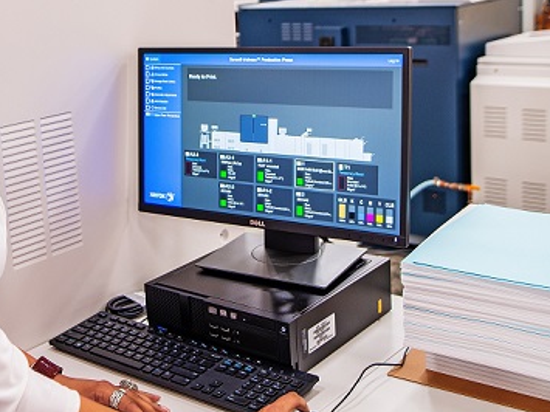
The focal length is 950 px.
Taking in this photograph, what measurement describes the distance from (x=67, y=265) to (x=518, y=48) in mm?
2410

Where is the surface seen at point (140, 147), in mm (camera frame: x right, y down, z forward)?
(-237, -103, 1673)

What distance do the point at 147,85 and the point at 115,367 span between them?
0.50m

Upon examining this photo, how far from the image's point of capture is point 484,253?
1355 millimetres

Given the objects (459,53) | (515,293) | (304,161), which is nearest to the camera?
(515,293)

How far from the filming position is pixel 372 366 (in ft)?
4.77

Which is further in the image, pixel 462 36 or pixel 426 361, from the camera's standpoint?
pixel 462 36

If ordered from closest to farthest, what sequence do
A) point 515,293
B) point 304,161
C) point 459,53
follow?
point 515,293, point 304,161, point 459,53

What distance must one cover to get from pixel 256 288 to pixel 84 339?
0.30 m

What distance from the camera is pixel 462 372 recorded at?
1396mm

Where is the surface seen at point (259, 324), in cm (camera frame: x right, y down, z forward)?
(-2, 18, 142)

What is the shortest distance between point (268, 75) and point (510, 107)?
2211mm

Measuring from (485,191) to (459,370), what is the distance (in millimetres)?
2401

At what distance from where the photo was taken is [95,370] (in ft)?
4.84

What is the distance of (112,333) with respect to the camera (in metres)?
1.57

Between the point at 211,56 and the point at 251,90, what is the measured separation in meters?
0.10

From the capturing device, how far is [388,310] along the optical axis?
166 cm

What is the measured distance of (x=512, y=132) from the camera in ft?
11.7

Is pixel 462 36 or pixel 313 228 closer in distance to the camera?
pixel 313 228

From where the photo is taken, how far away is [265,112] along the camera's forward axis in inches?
60.2

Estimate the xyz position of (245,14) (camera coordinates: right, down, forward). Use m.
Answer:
(-0.13, -0.84, 4.24)

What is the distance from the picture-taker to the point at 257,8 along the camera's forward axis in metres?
4.18

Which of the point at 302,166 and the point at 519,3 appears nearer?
the point at 302,166
